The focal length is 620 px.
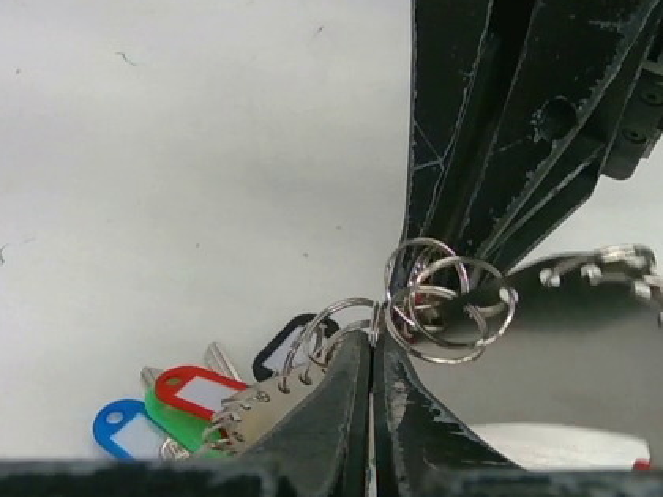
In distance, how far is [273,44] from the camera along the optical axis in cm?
36.1

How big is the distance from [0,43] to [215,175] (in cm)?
16.9

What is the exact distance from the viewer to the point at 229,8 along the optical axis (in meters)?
0.381

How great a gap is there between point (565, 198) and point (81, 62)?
0.290 metres

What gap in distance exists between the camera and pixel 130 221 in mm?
296

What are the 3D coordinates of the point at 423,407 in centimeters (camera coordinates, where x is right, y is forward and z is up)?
(1.5, 9.5, -2.5)

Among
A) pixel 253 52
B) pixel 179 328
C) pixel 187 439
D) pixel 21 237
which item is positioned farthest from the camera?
pixel 253 52

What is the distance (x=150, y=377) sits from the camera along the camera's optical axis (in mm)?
250

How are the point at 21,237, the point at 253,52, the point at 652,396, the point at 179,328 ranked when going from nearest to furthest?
the point at 652,396 < the point at 179,328 < the point at 21,237 < the point at 253,52

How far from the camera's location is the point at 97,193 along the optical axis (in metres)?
0.306

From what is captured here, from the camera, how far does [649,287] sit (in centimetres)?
11.7

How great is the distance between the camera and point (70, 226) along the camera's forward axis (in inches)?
11.66

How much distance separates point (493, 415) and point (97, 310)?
19.1 cm

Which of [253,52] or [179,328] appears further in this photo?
[253,52]

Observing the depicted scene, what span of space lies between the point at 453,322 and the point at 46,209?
231 mm

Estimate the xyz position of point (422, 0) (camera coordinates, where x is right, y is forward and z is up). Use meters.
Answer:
(0.019, 0.128, 0.052)

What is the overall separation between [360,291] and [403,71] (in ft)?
0.467

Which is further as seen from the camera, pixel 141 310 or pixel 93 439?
pixel 141 310

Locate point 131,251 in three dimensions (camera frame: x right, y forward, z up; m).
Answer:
(-0.090, 0.287, -0.002)

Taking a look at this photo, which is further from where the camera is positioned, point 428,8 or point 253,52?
point 253,52

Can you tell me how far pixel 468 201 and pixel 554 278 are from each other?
28 mm

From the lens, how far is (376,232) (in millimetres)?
285

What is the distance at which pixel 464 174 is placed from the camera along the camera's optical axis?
5.64 inches
